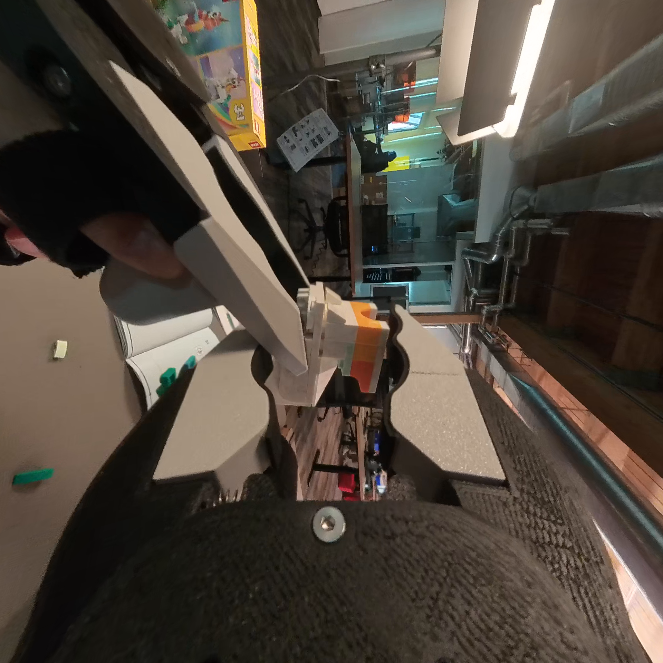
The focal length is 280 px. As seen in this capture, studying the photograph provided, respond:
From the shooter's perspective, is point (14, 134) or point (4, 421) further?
point (4, 421)

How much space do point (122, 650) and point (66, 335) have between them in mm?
357

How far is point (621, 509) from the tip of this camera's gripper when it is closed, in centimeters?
311.5

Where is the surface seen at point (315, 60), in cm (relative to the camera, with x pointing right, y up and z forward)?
(-22.0, 371.8, 381.7)

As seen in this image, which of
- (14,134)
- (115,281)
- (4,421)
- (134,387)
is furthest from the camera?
(134,387)

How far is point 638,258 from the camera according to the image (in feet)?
9.172

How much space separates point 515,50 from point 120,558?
62.2 centimetres

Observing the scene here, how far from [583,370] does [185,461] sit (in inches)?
159.51

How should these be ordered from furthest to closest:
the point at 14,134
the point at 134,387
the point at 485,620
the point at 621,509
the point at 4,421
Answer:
the point at 621,509 → the point at 134,387 → the point at 4,421 → the point at 14,134 → the point at 485,620

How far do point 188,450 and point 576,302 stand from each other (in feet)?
15.749

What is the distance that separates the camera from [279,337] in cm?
9.9

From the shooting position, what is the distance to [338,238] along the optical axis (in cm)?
300.2

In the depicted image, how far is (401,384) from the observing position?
0.280 feet

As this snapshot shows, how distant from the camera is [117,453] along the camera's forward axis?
0.067 meters

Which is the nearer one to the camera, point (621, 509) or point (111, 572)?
point (111, 572)

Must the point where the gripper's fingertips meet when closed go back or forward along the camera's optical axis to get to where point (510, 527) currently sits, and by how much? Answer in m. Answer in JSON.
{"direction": "back", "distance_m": 0.100}

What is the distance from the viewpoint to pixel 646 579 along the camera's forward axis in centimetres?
177.8

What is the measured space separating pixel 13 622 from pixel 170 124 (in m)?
0.431

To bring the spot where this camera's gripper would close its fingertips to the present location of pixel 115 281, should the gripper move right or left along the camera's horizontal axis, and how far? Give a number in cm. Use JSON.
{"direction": "left", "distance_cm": 7.5}

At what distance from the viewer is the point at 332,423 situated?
4.950 m

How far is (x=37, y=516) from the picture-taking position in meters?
0.265

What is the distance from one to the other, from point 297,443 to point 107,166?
3.280m

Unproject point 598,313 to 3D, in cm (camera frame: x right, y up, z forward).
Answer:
(318.2, 22.0, 331.0)

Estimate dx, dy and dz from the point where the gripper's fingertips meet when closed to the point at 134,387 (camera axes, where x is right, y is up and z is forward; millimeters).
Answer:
(-259, -87, 214)

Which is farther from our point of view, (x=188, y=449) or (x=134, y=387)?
(x=134, y=387)

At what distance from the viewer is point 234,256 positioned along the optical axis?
0.274 feet

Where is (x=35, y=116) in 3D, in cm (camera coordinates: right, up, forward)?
(-7.2, 5.2, 6.7)
